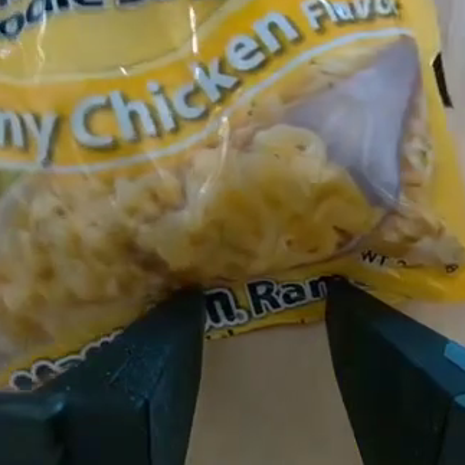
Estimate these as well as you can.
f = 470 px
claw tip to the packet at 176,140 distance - 4.5 centimetres
